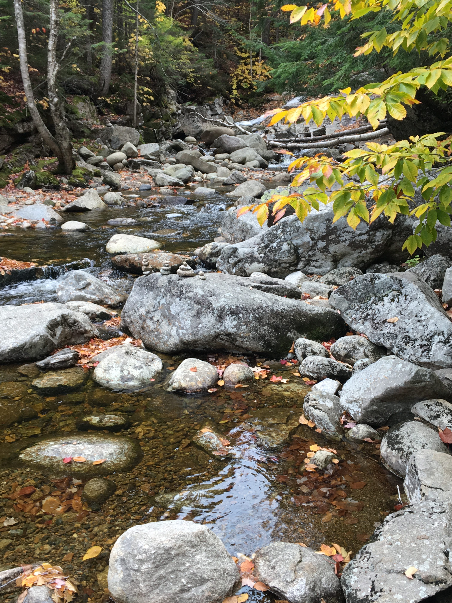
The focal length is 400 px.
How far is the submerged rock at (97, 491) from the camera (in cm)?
313.1
